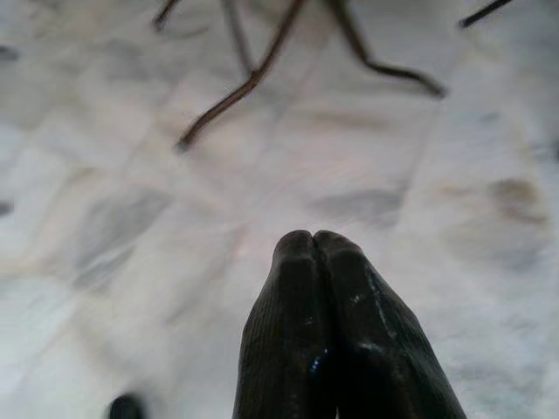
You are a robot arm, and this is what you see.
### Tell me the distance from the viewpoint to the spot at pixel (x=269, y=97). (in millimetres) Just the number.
892

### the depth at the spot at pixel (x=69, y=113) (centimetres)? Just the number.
90.7

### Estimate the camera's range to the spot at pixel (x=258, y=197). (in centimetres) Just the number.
80.6

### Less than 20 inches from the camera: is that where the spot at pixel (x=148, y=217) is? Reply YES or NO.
NO.

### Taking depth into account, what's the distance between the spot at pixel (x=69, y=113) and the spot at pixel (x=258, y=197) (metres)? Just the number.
0.544

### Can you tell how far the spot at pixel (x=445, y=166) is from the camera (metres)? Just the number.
0.814

